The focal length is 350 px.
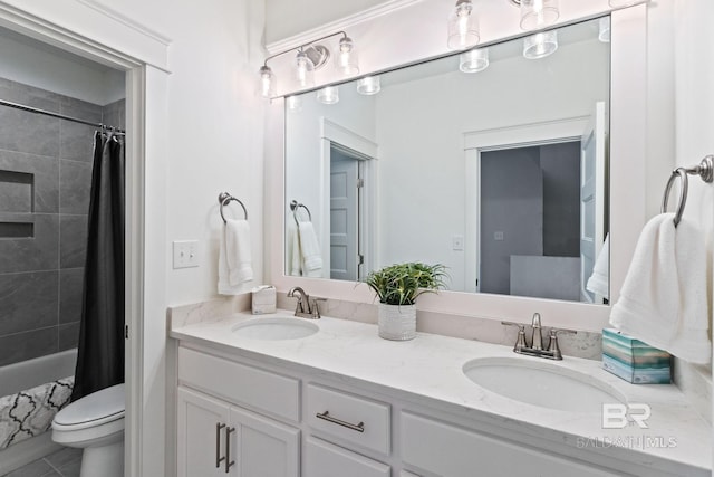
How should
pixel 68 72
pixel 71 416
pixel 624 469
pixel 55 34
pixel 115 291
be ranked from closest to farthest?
pixel 624 469, pixel 55 34, pixel 71 416, pixel 115 291, pixel 68 72

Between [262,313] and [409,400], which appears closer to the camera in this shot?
[409,400]

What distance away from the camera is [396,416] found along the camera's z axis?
95cm

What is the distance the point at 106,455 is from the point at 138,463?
237mm

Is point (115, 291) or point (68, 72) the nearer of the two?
point (115, 291)

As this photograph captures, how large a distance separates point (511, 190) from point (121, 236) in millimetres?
1973

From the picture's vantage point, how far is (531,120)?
4.31 ft

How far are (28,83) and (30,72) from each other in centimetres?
7

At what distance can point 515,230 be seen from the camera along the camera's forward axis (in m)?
1.35

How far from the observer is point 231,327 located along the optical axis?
4.95ft

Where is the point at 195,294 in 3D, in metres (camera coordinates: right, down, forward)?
(-0.73, 0.25, 1.57)

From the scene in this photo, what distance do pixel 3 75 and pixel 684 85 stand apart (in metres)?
3.40

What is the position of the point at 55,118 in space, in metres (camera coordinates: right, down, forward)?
(-2.09, -0.82, 2.41)

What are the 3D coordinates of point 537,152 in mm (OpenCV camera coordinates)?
(676, -322, 1308)

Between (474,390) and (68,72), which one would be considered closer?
(474,390)

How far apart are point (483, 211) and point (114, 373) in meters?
2.06

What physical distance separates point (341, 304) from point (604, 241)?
3.51 ft

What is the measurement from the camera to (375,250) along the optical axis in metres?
1.67

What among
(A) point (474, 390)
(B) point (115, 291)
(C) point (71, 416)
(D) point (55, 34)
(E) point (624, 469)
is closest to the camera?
(E) point (624, 469)

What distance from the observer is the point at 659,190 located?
108cm

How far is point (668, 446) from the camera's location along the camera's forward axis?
0.69 m

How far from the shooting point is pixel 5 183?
222 cm

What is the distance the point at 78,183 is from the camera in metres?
2.53
